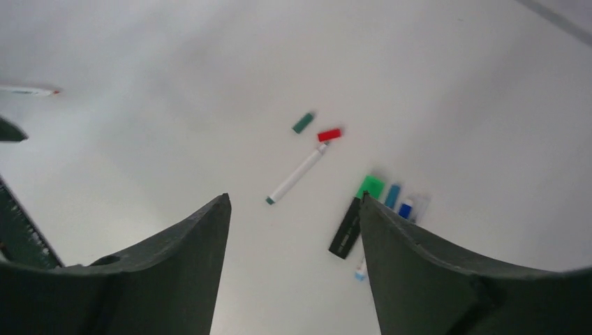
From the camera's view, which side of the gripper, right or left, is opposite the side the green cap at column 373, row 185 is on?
left
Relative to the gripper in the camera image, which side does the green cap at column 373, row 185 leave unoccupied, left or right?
left
